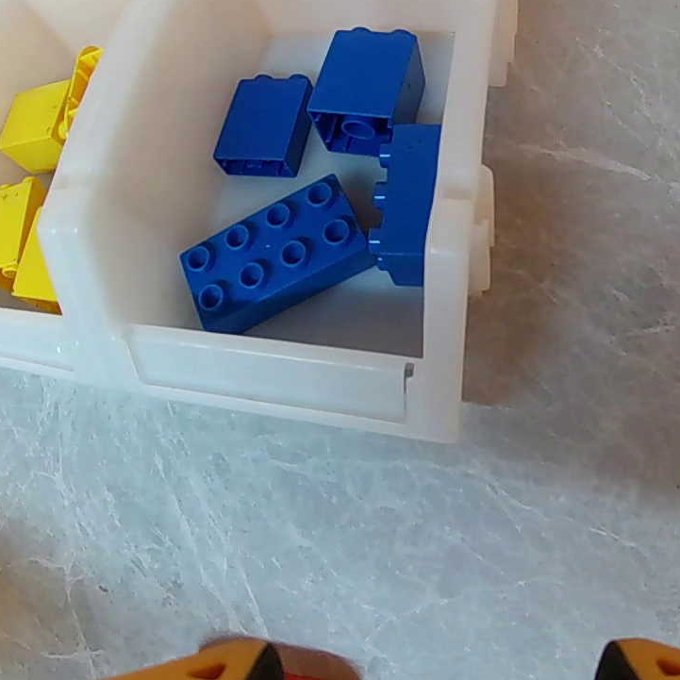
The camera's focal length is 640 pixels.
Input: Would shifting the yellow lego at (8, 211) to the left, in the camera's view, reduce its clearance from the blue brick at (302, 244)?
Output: no
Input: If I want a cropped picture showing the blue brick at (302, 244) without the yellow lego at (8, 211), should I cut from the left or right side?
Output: left
